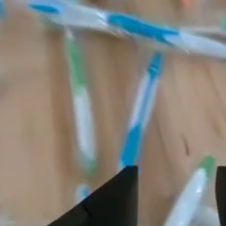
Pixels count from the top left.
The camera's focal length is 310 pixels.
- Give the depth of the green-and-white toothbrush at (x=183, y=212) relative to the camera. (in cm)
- About 18.4 cm.
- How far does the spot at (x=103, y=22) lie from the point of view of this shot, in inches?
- About 10.2 in.
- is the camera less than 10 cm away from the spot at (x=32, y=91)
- Nope.
